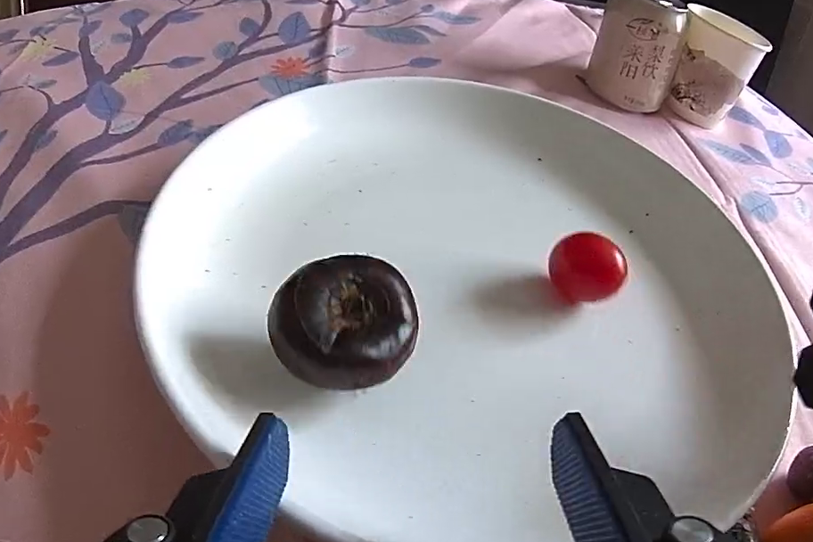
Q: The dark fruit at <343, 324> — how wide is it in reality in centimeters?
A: 4.4
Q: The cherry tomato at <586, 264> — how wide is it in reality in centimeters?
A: 3.2
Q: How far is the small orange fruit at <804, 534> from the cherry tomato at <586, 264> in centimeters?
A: 13.0
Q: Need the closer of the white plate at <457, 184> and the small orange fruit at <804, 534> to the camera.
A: small orange fruit
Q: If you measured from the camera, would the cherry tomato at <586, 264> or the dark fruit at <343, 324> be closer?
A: dark fruit
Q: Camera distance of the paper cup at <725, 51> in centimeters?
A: 32.8
